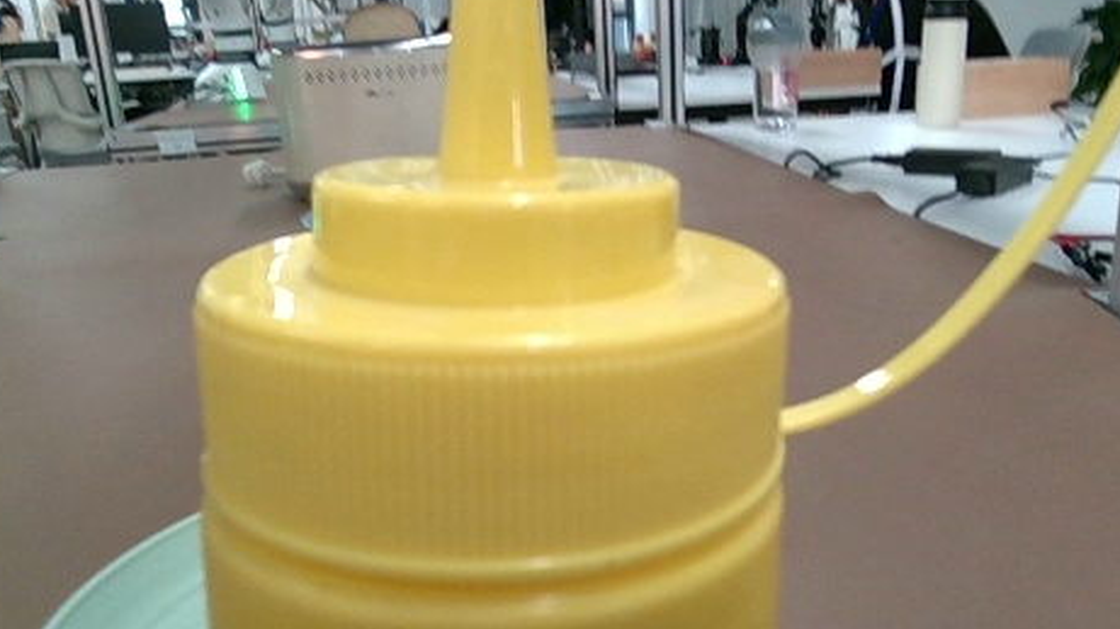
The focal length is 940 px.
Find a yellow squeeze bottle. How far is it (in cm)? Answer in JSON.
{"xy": [491, 394], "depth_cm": 7.1}
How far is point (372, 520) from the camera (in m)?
0.075
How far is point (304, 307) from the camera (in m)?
0.077
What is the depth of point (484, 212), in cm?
7.6
